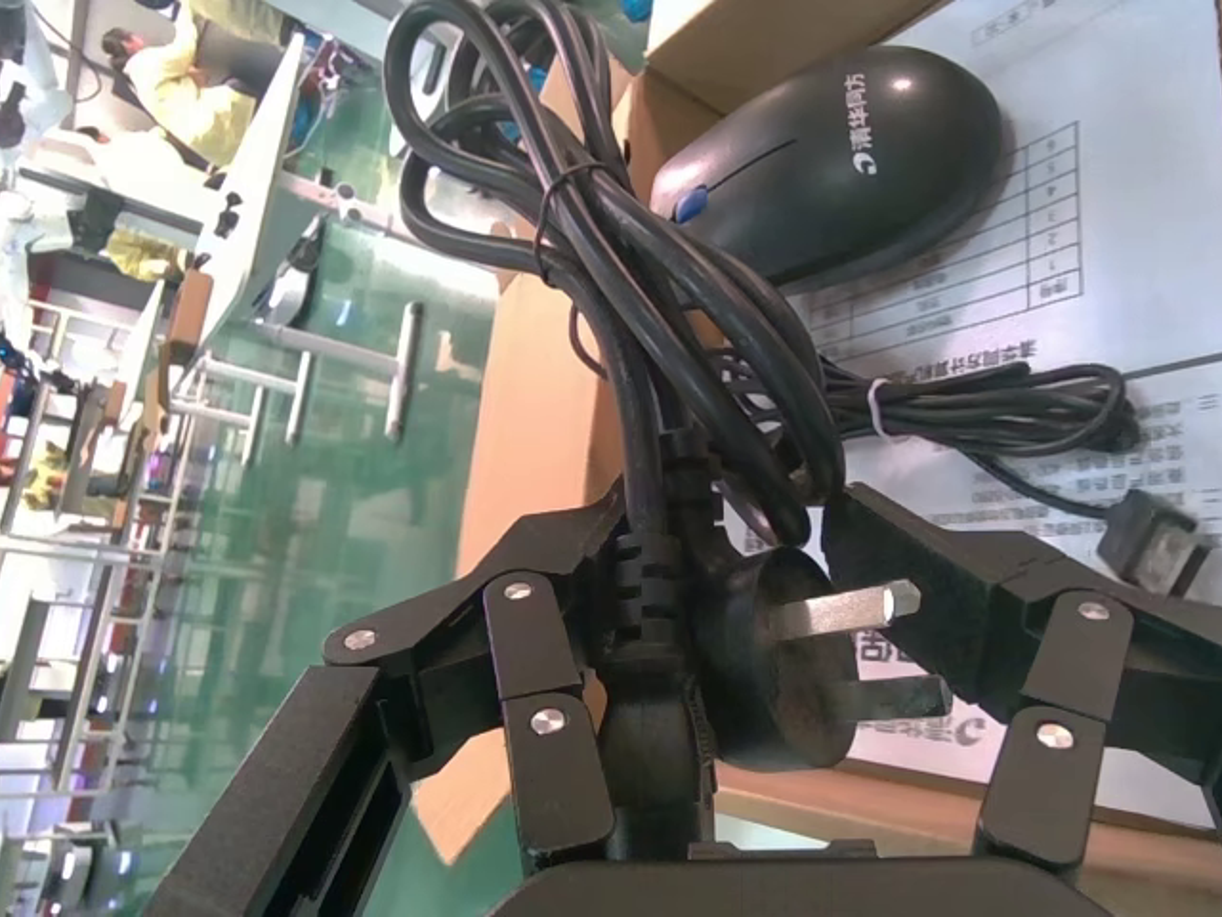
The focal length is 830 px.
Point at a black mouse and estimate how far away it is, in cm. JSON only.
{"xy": [831, 180], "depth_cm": 22.0}
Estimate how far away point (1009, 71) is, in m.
0.227
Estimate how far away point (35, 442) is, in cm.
375.0
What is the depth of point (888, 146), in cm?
21.2
